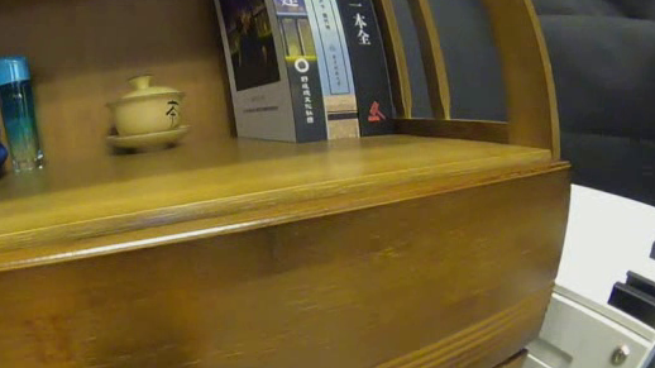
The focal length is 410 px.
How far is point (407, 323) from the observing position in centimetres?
19.1

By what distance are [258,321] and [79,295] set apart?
6.9cm

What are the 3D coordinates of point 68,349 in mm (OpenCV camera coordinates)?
(-85, 67, 111)

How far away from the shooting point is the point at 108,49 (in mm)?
441

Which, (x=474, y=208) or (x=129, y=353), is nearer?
(x=129, y=353)

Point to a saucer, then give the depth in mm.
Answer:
(147,142), 392 mm

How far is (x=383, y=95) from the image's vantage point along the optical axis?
15.60 inches

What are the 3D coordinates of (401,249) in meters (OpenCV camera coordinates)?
(0.034, 0.031, 0.181)

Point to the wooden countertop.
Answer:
[213,187]

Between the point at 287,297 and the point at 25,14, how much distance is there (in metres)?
0.51

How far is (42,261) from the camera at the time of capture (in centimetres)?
10.6

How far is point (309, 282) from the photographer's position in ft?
0.52

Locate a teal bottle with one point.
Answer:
[18, 115]

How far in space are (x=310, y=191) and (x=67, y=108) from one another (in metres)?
0.41

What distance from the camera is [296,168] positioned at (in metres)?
0.21

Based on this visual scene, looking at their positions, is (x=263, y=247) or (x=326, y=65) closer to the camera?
(x=263, y=247)

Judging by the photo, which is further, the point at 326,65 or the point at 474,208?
the point at 326,65

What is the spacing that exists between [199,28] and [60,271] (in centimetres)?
47.5

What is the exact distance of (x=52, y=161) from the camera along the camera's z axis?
422 millimetres

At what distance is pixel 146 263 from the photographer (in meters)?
0.12
